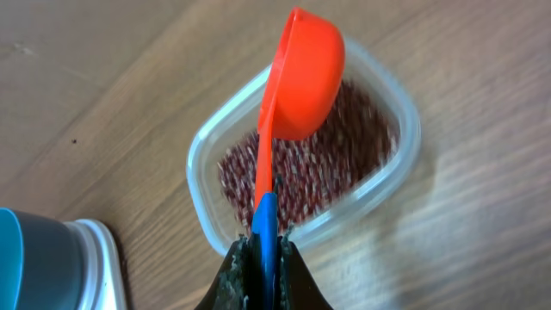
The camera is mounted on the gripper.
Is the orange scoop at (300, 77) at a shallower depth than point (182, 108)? Yes.
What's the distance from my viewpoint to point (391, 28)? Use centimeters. 24.8 cm.
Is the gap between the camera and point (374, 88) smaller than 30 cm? Yes.
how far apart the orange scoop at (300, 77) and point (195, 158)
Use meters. 0.133 m.
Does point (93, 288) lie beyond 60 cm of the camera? No.
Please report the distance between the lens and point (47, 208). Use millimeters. 465 mm.
